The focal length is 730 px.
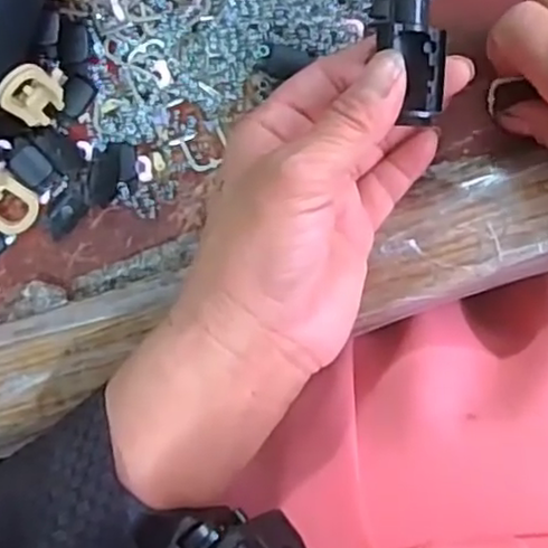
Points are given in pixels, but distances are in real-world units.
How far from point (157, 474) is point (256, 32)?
0.173 meters

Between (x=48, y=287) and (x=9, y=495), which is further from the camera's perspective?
(x=48, y=287)

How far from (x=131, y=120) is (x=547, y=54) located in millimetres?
166

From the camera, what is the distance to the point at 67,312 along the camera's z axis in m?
0.300

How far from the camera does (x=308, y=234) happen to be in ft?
0.724

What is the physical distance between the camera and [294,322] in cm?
22.9

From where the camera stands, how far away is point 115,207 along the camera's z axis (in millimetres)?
308

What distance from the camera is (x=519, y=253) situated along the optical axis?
28.3 cm

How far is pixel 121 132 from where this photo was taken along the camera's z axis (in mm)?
303

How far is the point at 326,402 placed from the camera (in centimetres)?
30.7

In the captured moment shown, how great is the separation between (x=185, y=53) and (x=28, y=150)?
0.079 metres

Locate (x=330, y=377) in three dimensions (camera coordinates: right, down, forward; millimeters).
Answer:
(24, 43, 316)

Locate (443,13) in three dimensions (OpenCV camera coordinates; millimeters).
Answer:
(71, -109, 296)

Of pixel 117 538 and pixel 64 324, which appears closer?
pixel 117 538

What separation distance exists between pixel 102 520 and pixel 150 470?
0.019 m

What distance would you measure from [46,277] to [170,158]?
74 mm

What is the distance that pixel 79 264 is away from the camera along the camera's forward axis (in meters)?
0.312

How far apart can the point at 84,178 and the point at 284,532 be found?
0.160 m

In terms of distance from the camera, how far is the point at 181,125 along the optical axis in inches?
11.94

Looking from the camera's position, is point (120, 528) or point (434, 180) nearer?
point (120, 528)

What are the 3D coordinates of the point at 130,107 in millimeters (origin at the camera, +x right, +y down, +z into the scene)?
(-61, -71, 302)
